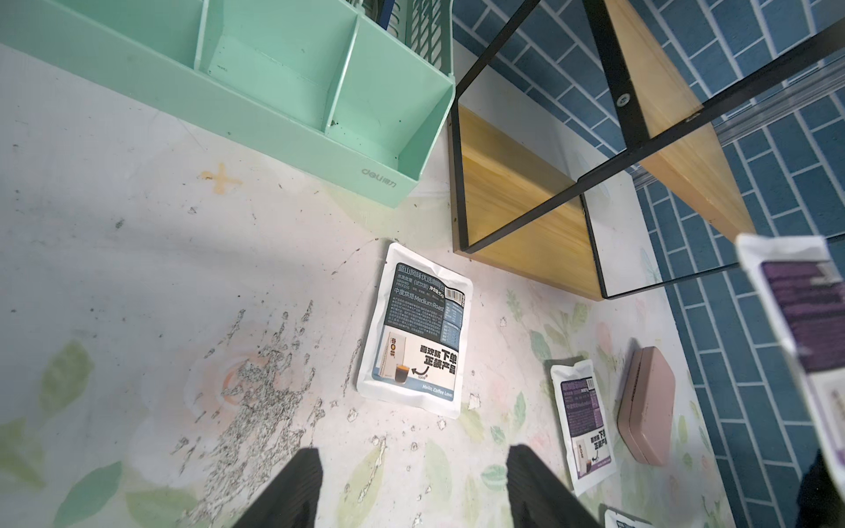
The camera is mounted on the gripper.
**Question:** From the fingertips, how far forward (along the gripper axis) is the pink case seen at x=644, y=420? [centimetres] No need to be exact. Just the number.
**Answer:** 20

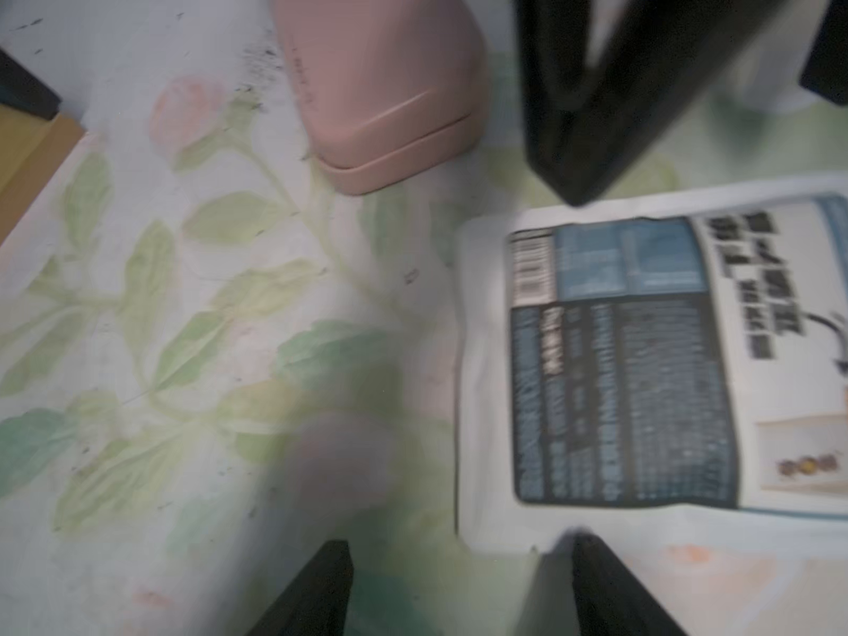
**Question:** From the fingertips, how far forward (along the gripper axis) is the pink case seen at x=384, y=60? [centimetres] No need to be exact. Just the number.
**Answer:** 8

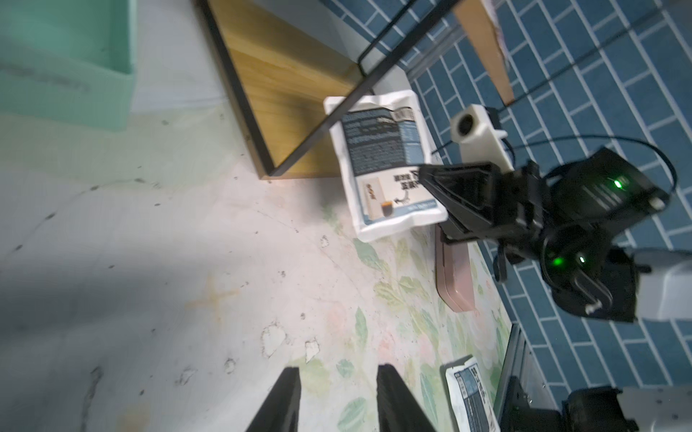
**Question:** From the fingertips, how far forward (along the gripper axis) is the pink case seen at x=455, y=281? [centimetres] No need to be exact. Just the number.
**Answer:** 23

